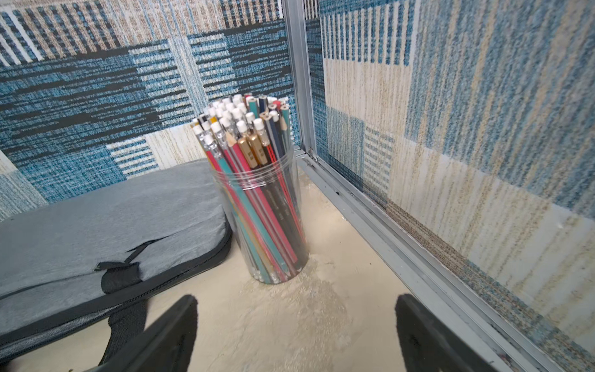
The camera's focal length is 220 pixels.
<question>Find the depth of the gold pencils at pixel (x=253, y=150).</question>
<answer>~17.5cm</answer>
<question>depth from camera for the point at (x=416, y=131)</question>
<answer>~27.9cm</answer>
<question>Which of the point at (x=481, y=204) and the point at (x=200, y=41) is at the front, depth-wise?</question>
<answer>The point at (x=481, y=204)</answer>
<question>Given 13cm, is the point at (x=455, y=220) nearer the camera than that?</question>
<answer>No</answer>
<question>Length of the straight line joining the point at (x=416, y=131) and the gold pencils at pixel (x=253, y=150)?</question>
<answer>~21.9cm</answer>
<question>Tell me which of the point at (x=183, y=102) and the point at (x=312, y=329) sits nearer to the lens.</question>
<answer>The point at (x=312, y=329)</answer>
<question>What's the distance to the point at (x=176, y=254) from the camera position?</question>
<answer>~27.0cm</answer>
